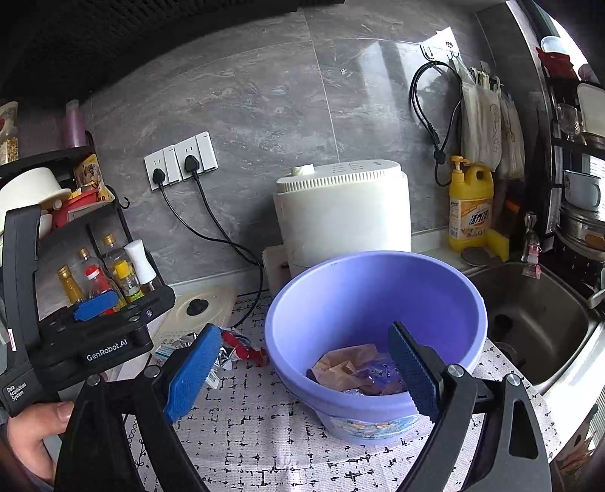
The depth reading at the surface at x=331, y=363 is 269 millimetres.
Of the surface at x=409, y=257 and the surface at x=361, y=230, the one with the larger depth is the surface at x=361, y=230.
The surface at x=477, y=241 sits 483 millimetres from the camera.
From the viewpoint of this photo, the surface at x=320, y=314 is 272 millimetres away.
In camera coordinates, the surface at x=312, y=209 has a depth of 285 millimetres.
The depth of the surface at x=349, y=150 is 461 millimetres.
